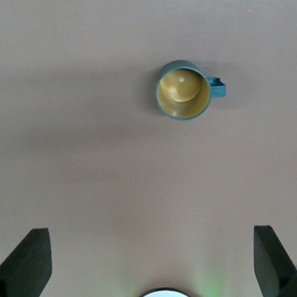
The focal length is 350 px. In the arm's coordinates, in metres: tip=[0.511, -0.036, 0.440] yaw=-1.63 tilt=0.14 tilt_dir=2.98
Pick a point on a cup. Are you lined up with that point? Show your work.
Cup: pixel (183, 91)
Spot straight below the gripper: (169, 79)
Error right in the picture ≈ 0.022 m
Error up in the picture ≈ -0.020 m
Picture right, in the arm's axes = (cos(yaw), sin(yaw)) = (cos(-1.63), sin(-1.63)) = (-0.059, -0.998)
Picture up, in the arm's axes = (-sin(yaw), cos(yaw)) = (0.998, -0.059)
Move = error right × picture right + error up × picture up = 0.022 × (-0.059, -0.998) + (-0.020) × (0.998, -0.059) = (-0.021, -0.021) m
New position = tip + move = (0.511, -0.036) + (-0.021, -0.021) = (0.490, -0.057) m
Distance to move = √((-0.021)² + (-0.021)²) = 0.030 m
Lined up (within 0.02 m)? 0.030 ≥ 0.02, so no
